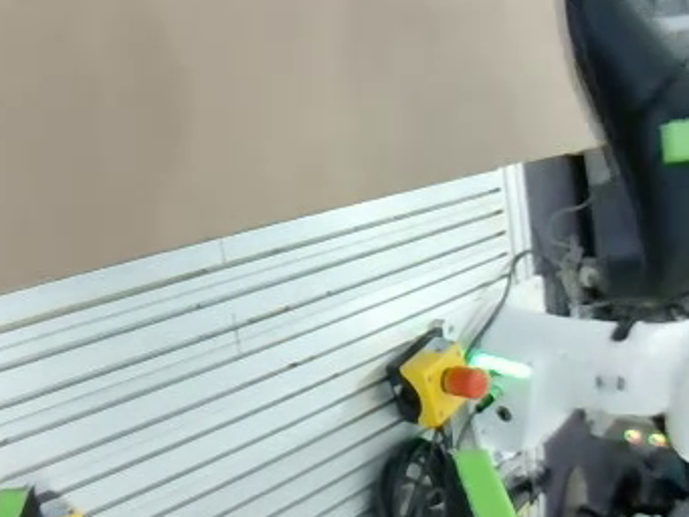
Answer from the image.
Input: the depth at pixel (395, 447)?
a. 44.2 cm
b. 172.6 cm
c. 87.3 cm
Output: c
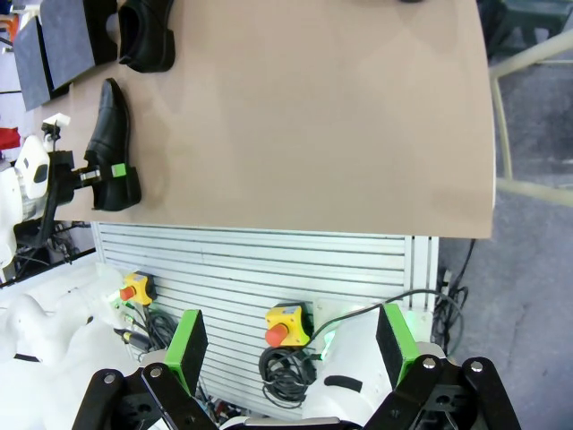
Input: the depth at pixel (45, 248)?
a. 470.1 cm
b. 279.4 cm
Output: b
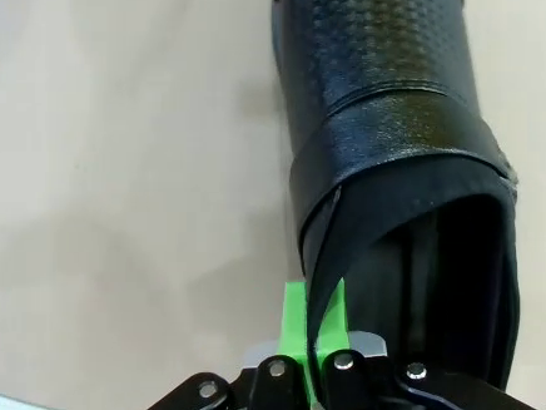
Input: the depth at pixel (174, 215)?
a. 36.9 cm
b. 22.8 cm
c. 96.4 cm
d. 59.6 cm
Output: b
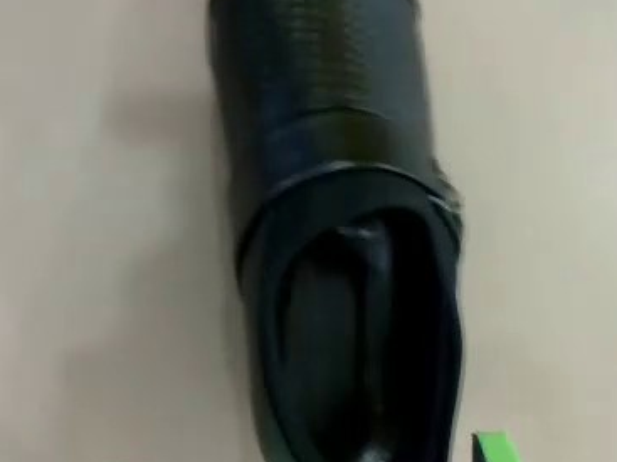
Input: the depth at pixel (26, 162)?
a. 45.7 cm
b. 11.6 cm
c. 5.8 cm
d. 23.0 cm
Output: d
